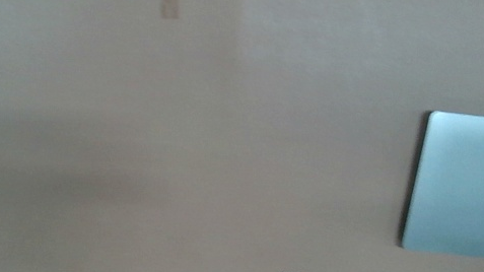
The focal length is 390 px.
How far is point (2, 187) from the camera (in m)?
0.58
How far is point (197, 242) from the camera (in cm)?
59.1
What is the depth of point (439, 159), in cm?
56.4
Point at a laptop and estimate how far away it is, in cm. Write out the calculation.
Location: (462, 192)
Edge pixels: (456, 253), (471, 115)
Size in the image = sqrt((471 - 456)**2 + (253 - 115)**2) = 139 px
Physical size ~ 21.0 cm
Distance = focal length * physical size / size in the image = 390 * 21.0 / 139 = 58.9 cm
